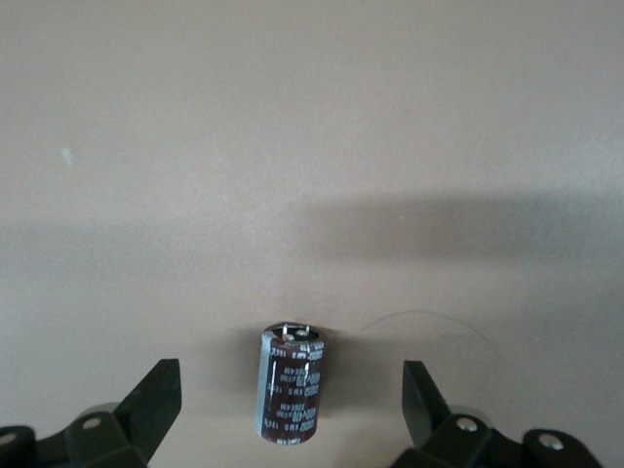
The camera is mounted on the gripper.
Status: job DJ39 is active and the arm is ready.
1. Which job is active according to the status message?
DJ39
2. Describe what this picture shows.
A dark brown cylindrical capacitor with pale printed text stands on a plain light surface between two gripper fingers.
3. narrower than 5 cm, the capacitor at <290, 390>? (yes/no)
Yes.
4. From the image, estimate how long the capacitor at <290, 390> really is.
5.3 cm.
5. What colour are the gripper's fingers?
Black
